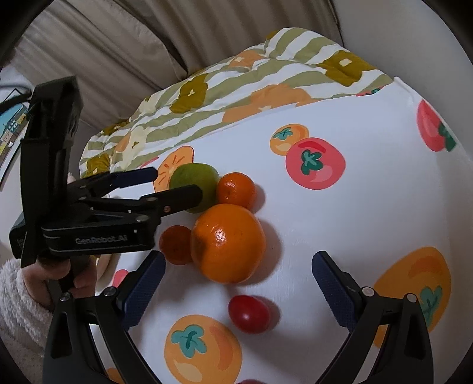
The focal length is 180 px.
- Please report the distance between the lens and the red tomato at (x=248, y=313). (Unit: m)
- 0.109 meters from the camera.
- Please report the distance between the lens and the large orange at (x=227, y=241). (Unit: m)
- 0.116 meters from the camera.
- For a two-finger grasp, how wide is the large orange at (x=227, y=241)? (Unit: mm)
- Looks like 55 millimeters.
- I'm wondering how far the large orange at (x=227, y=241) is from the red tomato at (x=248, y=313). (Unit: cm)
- Straight line: 5.4 centimeters.
